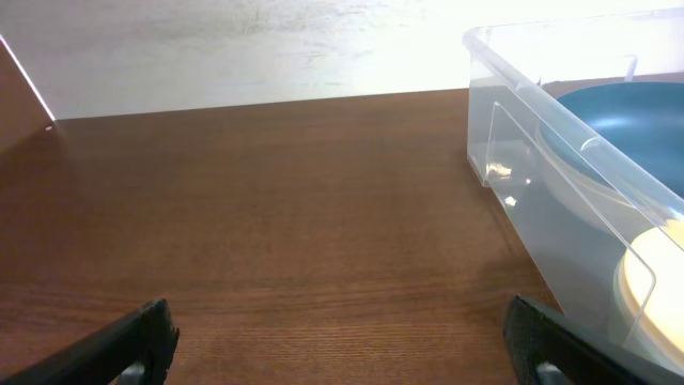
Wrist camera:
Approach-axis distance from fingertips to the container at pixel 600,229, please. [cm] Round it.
Only counting the approach direction, the container at pixel 600,229 is forward of the fingertip plane by 9 centimeters.
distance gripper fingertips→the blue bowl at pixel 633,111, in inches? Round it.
The distance from the fingertips to the blue bowl at pixel 633,111 is 16 inches.
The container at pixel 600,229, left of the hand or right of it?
Relative to the gripper, the container at pixel 600,229 is on the right.
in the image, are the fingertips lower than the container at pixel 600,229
Yes.
